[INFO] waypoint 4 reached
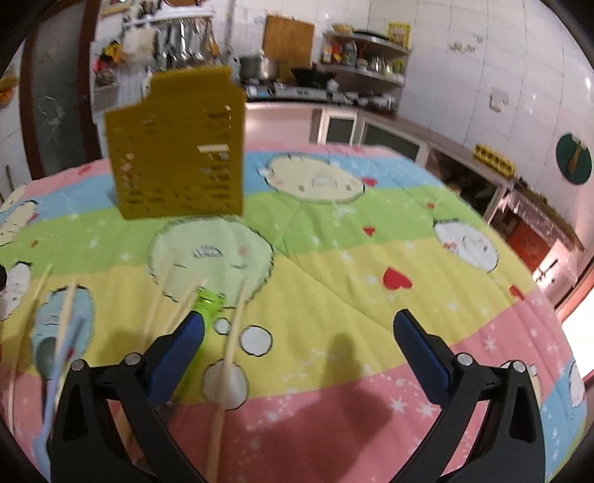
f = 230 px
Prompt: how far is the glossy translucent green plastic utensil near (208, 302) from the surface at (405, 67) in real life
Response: 2.176 m

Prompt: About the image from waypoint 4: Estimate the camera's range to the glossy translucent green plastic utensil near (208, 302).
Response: 0.144 m

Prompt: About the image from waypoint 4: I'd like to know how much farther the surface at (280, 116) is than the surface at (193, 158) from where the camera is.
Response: 0.952 m

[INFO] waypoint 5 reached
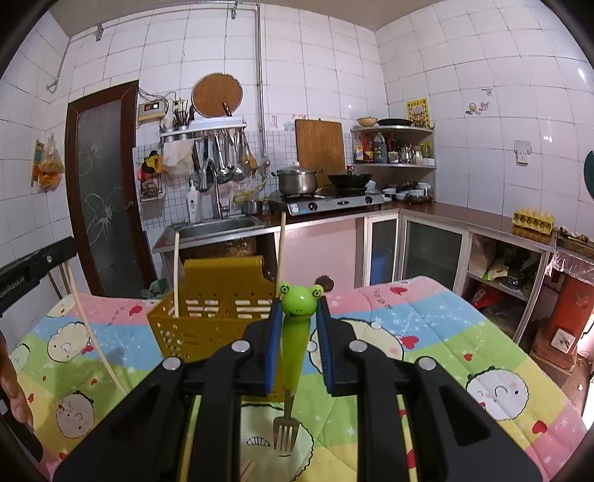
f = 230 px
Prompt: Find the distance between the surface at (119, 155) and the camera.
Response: 1.140 m

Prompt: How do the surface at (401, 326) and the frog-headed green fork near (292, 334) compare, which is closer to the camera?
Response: The frog-headed green fork near (292, 334)

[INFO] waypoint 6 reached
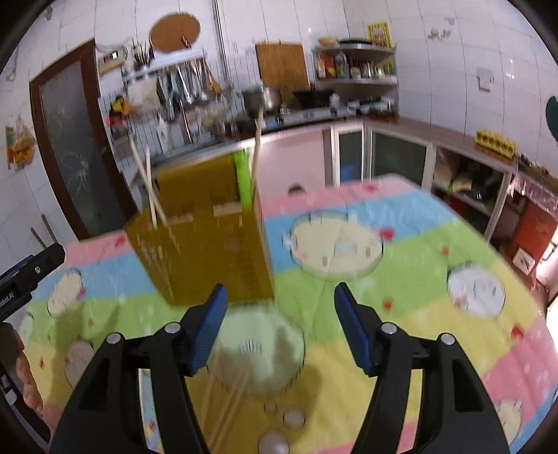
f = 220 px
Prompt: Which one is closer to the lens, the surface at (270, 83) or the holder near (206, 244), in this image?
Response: The holder near (206, 244)

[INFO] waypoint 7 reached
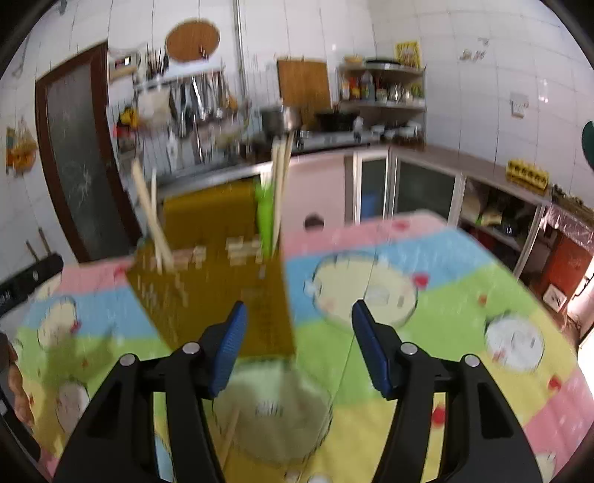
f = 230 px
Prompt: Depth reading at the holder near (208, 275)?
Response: 0.171 m

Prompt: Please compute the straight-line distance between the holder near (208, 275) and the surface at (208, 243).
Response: 0.079 m

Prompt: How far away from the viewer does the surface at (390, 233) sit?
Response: 0.397 m

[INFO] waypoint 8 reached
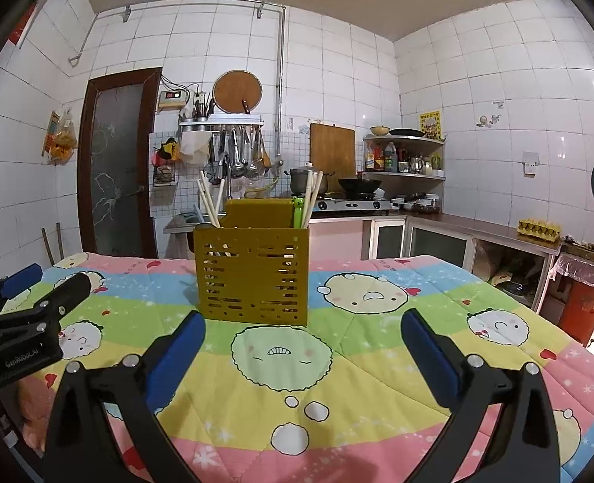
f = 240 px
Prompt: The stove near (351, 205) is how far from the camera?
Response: 1.444 m

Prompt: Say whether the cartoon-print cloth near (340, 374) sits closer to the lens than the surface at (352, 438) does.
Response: No

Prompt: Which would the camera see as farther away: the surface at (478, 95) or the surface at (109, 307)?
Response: The surface at (478, 95)

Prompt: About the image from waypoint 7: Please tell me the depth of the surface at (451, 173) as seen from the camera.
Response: 1.023 m

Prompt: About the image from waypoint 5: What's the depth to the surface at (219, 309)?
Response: 0.274 m

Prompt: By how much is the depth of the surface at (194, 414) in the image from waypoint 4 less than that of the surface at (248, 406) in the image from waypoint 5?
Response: 0.129 m

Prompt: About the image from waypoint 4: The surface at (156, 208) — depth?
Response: 0.215 m

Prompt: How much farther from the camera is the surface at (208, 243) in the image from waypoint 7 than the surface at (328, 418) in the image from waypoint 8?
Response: 0.085 m

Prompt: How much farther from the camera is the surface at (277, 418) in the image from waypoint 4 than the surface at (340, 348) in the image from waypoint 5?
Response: 0.023 m

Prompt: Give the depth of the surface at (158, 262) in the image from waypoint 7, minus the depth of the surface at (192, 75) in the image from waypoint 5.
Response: -0.966 m

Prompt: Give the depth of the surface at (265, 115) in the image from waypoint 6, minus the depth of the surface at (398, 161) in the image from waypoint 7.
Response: -0.189 m

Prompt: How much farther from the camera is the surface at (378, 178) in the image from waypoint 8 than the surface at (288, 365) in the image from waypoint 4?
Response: 1.906 m

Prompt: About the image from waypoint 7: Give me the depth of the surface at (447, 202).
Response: 1.123 m

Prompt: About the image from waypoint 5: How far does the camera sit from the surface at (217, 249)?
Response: 1.107 m

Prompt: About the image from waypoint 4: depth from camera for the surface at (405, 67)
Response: 1.344 m

